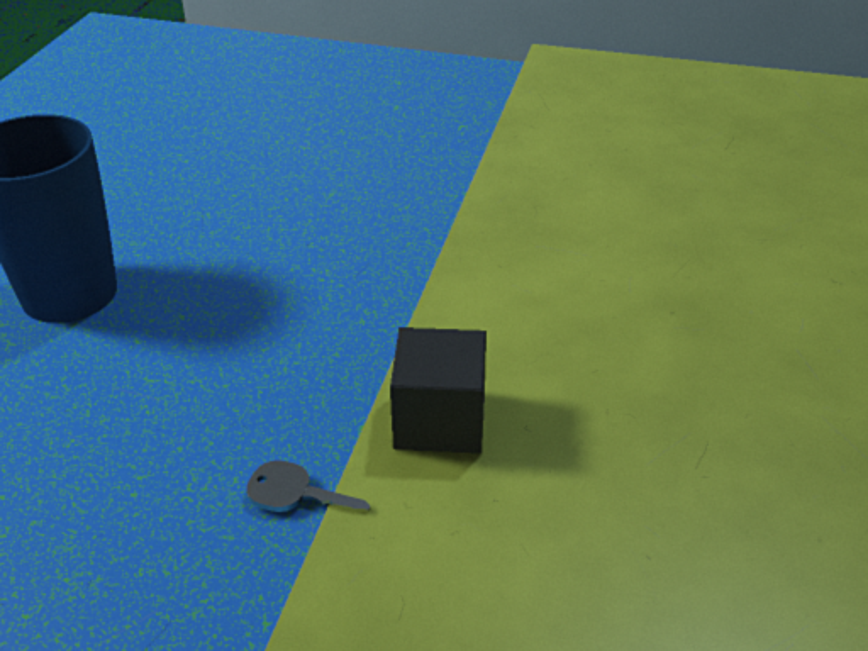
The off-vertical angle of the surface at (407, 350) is 90 deg.
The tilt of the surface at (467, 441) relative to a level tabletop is 90 deg.
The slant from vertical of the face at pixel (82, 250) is 4 deg.
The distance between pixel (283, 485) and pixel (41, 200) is 167 millimetres.
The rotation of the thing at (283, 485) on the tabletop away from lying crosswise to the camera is 19 deg.
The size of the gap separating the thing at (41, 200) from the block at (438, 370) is 157 millimetres.
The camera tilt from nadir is 50 deg.
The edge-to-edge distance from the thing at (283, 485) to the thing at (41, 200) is 141 millimetres.
